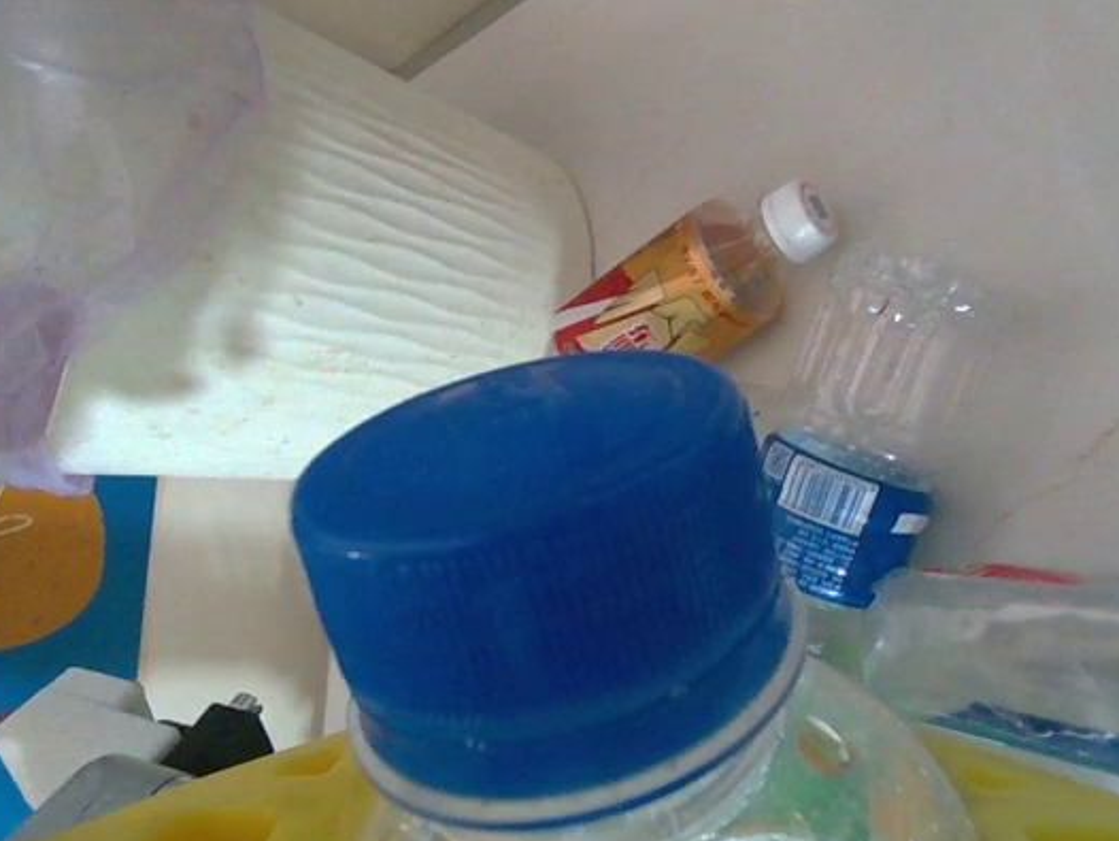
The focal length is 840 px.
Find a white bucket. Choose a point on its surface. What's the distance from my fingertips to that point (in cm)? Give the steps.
Where the fingertips would meet: at (658, 773), depth ≈ 9.4 cm
White bucket: at (332, 262), depth ≈ 36.3 cm
Forward = object depth − fingertip depth = 36.3 − 9.4 = 26.9 cm
Right of the fingertips ≈ -13.8 cm
Down from the fingertips ≈ -12.6 cm
Total distance = √(forward² + right² + down²) = √(26.9² + (-13.8)² + (-12.6)²) = 32.8 cm
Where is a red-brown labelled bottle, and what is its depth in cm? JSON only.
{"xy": [673, 284], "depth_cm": 34.7}
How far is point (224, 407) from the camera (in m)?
0.368
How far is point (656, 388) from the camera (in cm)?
7.1
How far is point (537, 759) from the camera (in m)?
0.059
